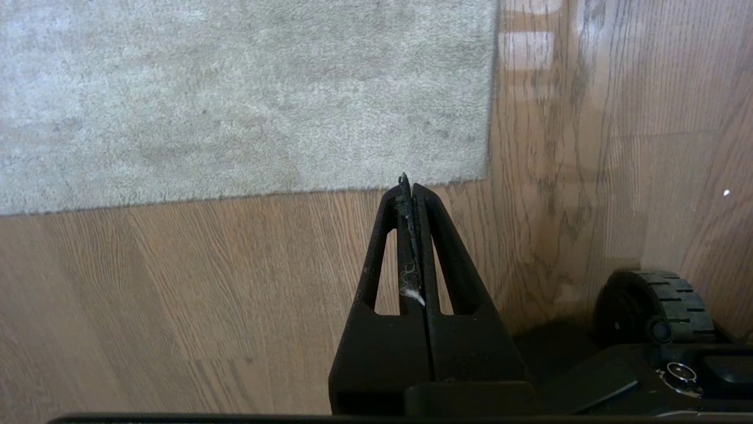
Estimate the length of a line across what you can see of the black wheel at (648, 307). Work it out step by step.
Physical span ≈ 13.3 cm
Edge pixels: (595, 309), (705, 305)
Apparent span = sqrt((705 - 595)^2 + (309 - 305)^2) = 110 px
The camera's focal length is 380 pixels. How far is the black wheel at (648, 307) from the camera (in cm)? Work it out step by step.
Distance from the camera = focal length * physical span / apparent span = 380 * 13.3 / 110 = 45.9 cm
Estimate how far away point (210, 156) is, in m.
0.477
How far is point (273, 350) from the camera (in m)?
0.614
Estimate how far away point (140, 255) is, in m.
0.550
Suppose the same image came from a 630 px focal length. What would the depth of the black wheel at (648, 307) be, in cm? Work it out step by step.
Distance from the camera = focal length * physical span / apparent span = 630 * 13.3 / 110 = 76.2 cm
